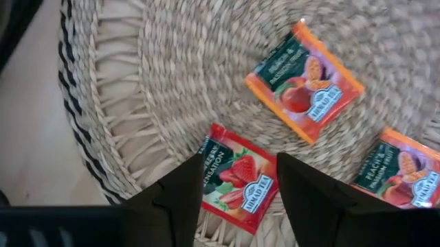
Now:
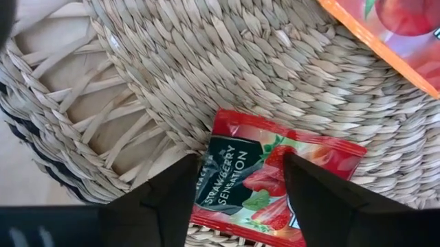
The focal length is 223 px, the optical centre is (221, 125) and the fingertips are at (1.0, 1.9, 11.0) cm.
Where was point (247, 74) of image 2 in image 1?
[217, 121]
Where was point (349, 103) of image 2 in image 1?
[272, 144]
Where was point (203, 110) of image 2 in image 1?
[190, 139]
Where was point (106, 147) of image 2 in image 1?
[127, 154]
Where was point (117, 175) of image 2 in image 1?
[129, 173]
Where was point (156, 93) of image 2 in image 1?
[165, 125]
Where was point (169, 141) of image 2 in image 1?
[167, 155]
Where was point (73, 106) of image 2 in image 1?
[115, 126]
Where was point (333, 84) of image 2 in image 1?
[263, 133]
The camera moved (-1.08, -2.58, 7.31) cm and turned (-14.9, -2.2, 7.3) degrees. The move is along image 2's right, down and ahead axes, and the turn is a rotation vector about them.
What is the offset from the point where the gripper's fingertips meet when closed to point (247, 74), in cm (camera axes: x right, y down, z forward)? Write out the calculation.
Same point in image 1: (217, 121)
Lens distortion: small
Without the rotation = (217, 121) rotated by (14.9, 2.2, -7.3) degrees = (221, 62)
Shift in x = 221 - 247 = -26 px
Pixels from centre = 221 - 221 = 0 px
Depth = (focal length * move right - pixels from centre * move ahead) / shift = (223 * (-1.08) - 0 * 7.31) / (-26) = (-240.84 - 0) / (-26) = -240.84 / (-26) = 9.3 cm
Right of the camera = (x - centre x) * depth / focal length = (247 - 221) * 9.3 / 223 = 1.1 cm
Down from the camera = (y - centre y) * depth / focal length = (74 - 125) * 9.3 / 223 = -2.1 cm
From the fingertips = (right, down, depth) - fingertips = (1.1, -2.1, 9.3) - (1.0, 1.9, 11.0) = (0.1, -4.0, -1.7) cm
Would closing now pinch that exact spot? no
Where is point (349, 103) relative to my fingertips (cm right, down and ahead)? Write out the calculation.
Same point in image 1: (272, 144)
Lens distortion: small
Without the rotation = (272, 144) rotated by (14.9, 2.2, -7.3) degrees = (280, 78)
Shift in x = 280 - 349 = -69 px
Pixels from centre = 280 - 221 = 59 px
Depth = (focal length * move right - pixels from centre * move ahead) / shift = (223 * (-1.08) - 59 * 7.31) / (-69) = (-240.84 - 431.29) / (-69) = -672.13 / (-69) = 9.7 cm
Right of the camera = (x - centre x) * depth / focal length = (349 - 221) * 9.7 / 223 = 5.6 cm
Down from the camera = (y - centre y) * depth / focal length = (103 - 125) * 9.7 / 223 = -1.0 cm
From the fingertips = (right, down, depth) - fingertips = (5.6, -1.0, 9.7) - (1.0, 1.9, 11.0) = (4.6, -2.9, -1.3) cm
Would closing now pinch that exact spot? no
